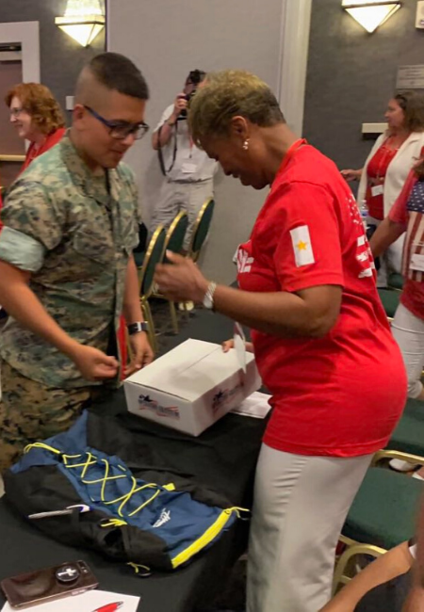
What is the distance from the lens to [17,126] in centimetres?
303

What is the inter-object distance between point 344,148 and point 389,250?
168 cm

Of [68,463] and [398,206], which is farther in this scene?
[398,206]

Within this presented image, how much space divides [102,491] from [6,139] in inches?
216

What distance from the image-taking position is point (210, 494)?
110cm

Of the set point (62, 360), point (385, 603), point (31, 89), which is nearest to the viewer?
point (385, 603)

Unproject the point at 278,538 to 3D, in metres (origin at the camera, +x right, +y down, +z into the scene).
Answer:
(0.13, 0.47, 1.21)

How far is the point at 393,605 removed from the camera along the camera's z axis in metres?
0.99

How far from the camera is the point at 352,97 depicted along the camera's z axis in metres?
4.74

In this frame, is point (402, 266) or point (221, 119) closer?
point (221, 119)

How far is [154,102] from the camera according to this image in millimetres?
3955

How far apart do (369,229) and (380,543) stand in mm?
2879

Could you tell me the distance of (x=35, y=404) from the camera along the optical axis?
1.36m

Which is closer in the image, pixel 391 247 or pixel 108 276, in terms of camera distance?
pixel 108 276

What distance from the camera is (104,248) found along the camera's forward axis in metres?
1.34

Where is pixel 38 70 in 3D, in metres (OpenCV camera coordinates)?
(-1.61, -2.19, 5.54)

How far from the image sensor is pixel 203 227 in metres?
3.79

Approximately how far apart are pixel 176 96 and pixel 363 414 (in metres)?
3.14

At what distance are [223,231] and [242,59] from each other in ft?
3.50

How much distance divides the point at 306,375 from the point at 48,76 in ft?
17.1

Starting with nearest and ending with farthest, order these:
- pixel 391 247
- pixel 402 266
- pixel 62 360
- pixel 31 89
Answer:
pixel 62 360 < pixel 402 266 < pixel 31 89 < pixel 391 247

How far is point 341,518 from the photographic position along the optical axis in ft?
4.17

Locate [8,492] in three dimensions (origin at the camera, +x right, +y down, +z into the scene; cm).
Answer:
(-37, 34, 110)
